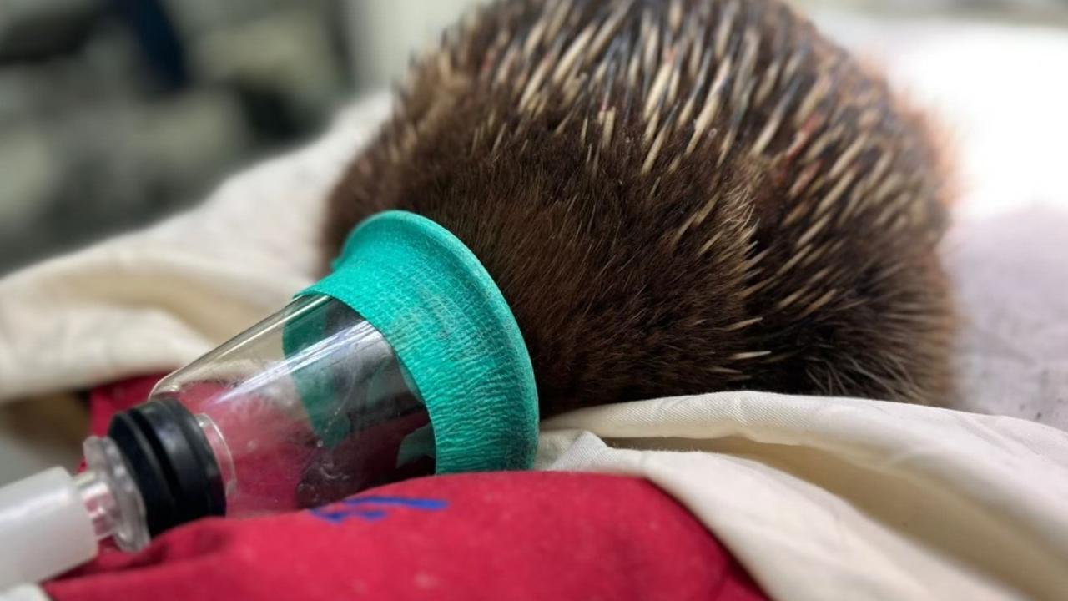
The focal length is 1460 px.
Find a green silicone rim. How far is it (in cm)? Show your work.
Location: (443, 337)
Endpoints: (370, 217), (525, 467)
Span in the image = √((525 - 370)² + (467 - 217)²) = 294 px
True span ≈ 6.9 cm
Depth = focal length × true span / span in the image = 1460 × 6.9 / 294 = 34.3 cm
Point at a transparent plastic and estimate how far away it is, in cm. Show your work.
Location: (304, 410)
Endpoints: (151, 396), (428, 421)
Span in the image = √((428 - 151)² + (421 - 396)²) = 278 px
True span ≈ 6.4 cm
Depth = focal length × true span / span in the image = 1460 × 6.4 / 278 = 33.6 cm
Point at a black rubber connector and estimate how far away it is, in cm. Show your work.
Location: (168, 463)
Endpoints: (138, 406), (198, 517)
Span in the image = √((198 - 138)² + (517 - 406)²) = 126 px
True span ≈ 2.7 cm
Depth = focal length × true span / span in the image = 1460 × 2.7 / 126 = 31.3 cm
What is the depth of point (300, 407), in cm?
33.2
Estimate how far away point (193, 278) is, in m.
0.443
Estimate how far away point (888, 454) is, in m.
0.318
